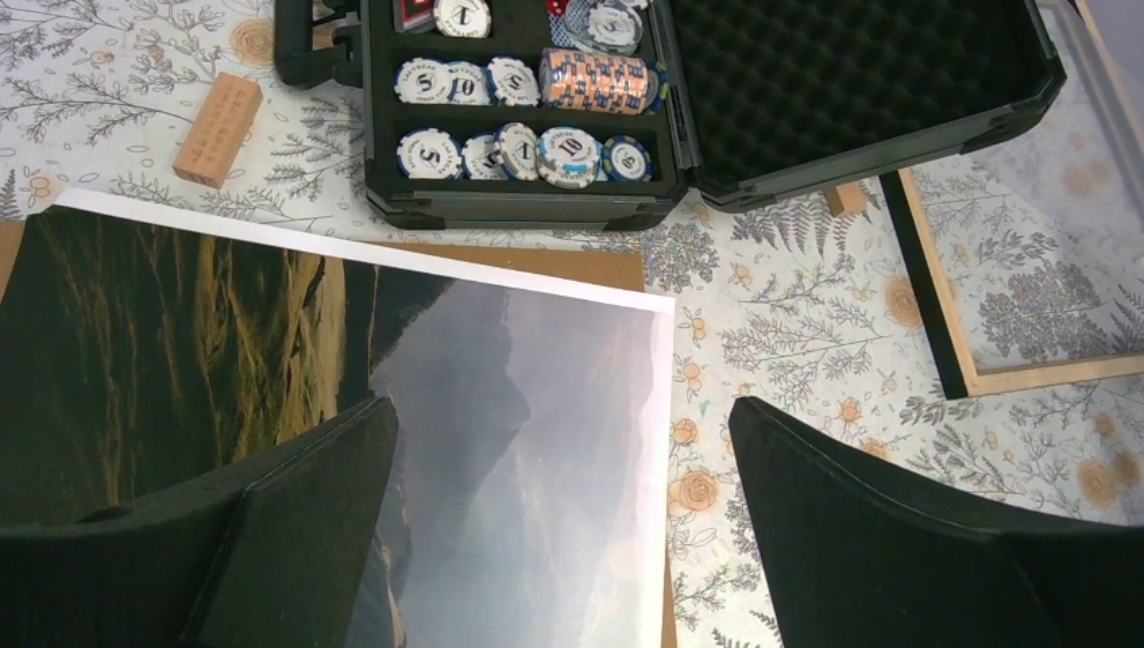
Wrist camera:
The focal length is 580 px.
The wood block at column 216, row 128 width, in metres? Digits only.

0.031

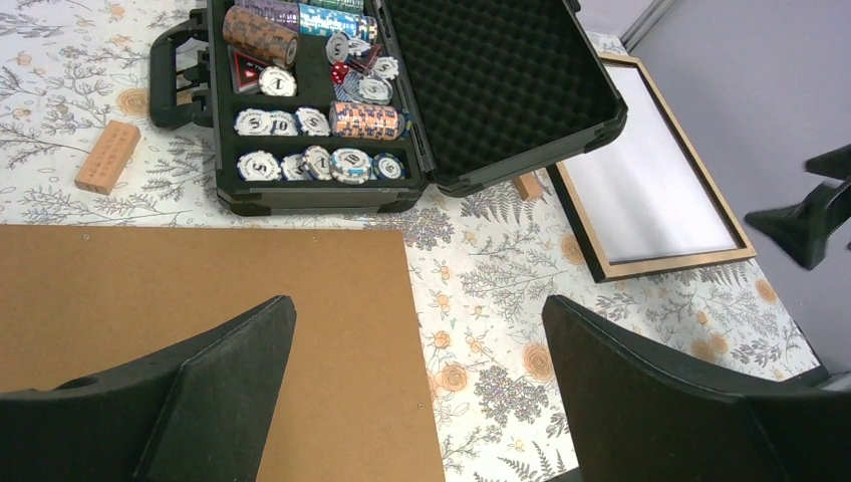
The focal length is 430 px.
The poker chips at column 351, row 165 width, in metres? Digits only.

0.038

